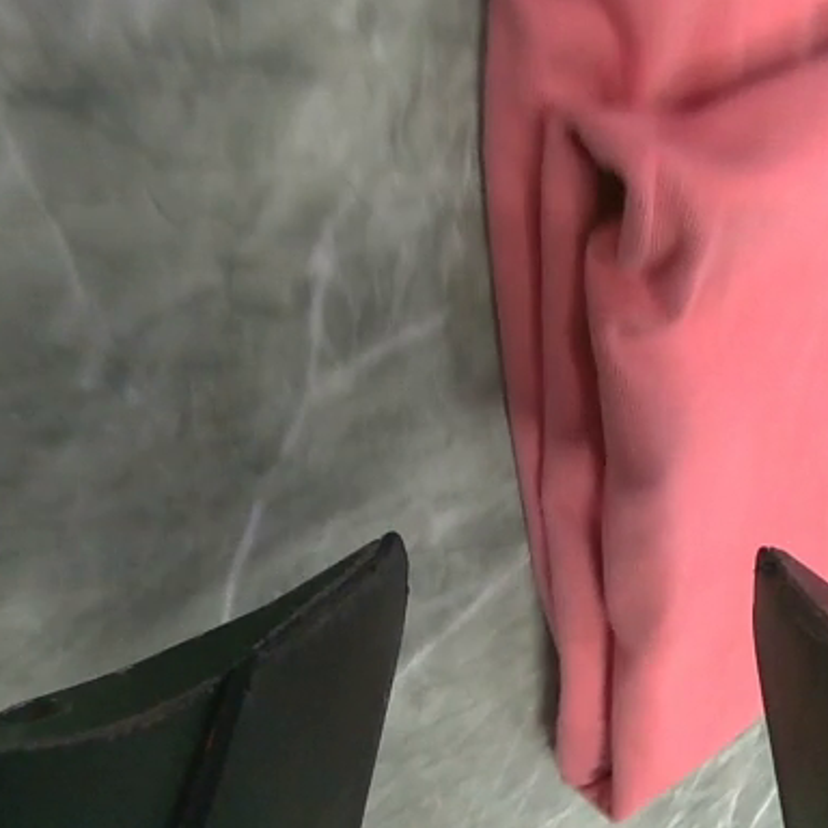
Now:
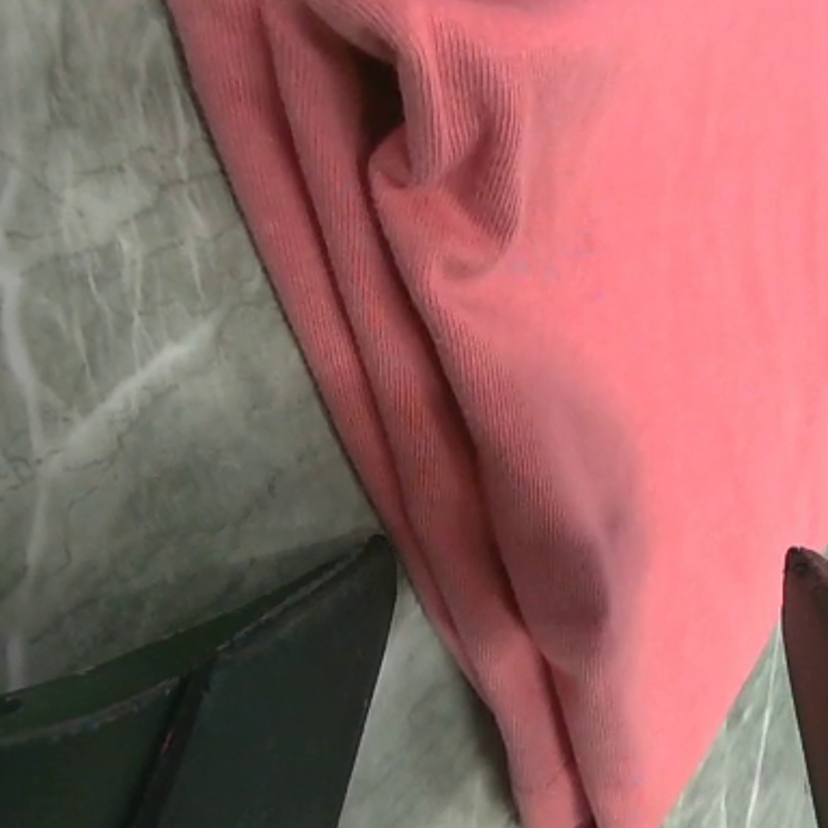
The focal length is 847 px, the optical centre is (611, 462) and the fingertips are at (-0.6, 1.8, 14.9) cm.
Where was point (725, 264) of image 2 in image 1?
out of view
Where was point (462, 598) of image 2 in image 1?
[561, 563]
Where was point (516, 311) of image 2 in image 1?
[669, 365]
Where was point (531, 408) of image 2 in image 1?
[658, 439]
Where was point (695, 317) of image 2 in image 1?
[823, 391]
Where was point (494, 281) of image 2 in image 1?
[657, 342]
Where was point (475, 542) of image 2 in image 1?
[584, 524]
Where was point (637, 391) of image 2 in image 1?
[750, 442]
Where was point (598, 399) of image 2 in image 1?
[717, 444]
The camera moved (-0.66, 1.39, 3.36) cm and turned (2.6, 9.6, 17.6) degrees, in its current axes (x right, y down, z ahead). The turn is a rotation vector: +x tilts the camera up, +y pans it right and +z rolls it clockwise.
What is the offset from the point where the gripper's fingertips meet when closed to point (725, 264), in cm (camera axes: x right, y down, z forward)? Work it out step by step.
Same point in image 1: out of view, so can't triangulate
Depth by eye ≈ 20.3 cm
Right of the camera = (x − centre x) × depth / focal length = (725 − 611) × 20.3 / 847 = 2.7 cm
Down from the camera = (y − centre y) × depth / focal length = (264 − 462) × 20.3 / 847 = -4.7 cm
From the fingertips = (right, down, depth) − fingertips = (2.7, -4.7, 20.3) − (-0.6, 1.8, 14.9) = (3.3, -6.5, 5.4) cm
Between the fingers? no
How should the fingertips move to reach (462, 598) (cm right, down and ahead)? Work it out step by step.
Same point in image 1: (561, 563)
Lens distortion: small
Corrected for the turn = (561, 563) rotated by (-2.6, -9.6, -17.6) degrees = (457, 637)
Shift in y = 637 − 598 = 39 px
Pixels from centre = 637 − 462 = 175 px
Depth = (focal length × move down − pixels from centre × move ahead) / shift = (847 × 1.39 − 175 × 3.36) / 39 = (1177.33 − 588) / 39 = 589.33 / 39 = 15.1 cm
Right of the camera = (x − centre x) × depth / focal length = (462 − 611) × 15.1 / 847 = -2.7 cm
Down from the camera = (y − centre y) × depth / focal length = (598 − 462) × 15.1 / 847 = 2.4 cm
From the fingertips = (right, down, depth) − fingertips = (-2.7, 2.4, 15.1) − (-0.6, 1.8, 14.9) = (-2.1, 0.6, 0.2) cm
Between the fingers? maybe
